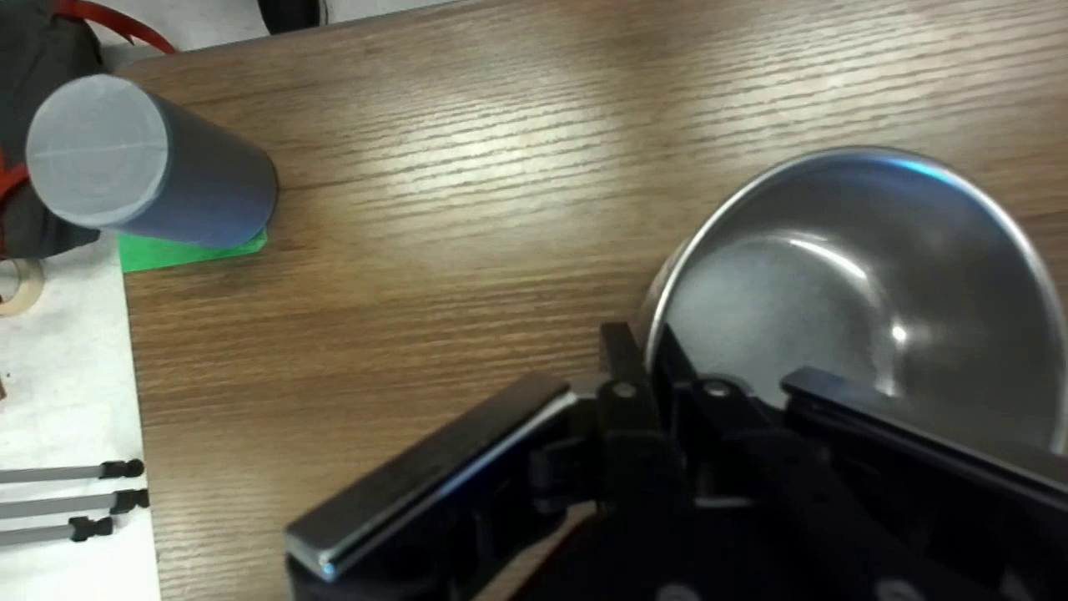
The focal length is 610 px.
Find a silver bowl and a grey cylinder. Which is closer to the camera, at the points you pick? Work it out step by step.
Silver bowl: pixel (877, 275), depth ≈ 19.5 cm
Grey cylinder: pixel (158, 166), depth ≈ 17.3 cm
Compare the depths: 17.3 < 19.5
Closer to the camera: grey cylinder
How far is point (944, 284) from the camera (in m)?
0.177
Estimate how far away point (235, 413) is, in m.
0.235
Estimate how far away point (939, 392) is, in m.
0.184
